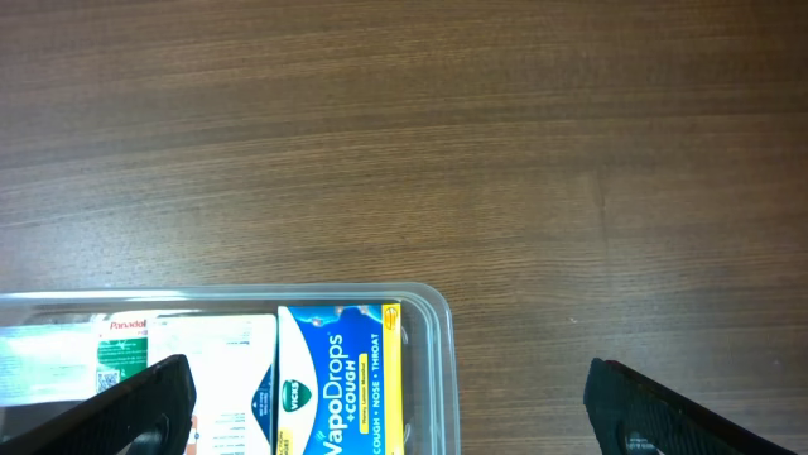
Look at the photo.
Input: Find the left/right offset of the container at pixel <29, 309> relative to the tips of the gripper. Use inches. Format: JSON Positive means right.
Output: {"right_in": -10.8}
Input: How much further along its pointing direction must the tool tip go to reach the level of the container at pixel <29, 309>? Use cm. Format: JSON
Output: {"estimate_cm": 17.3}
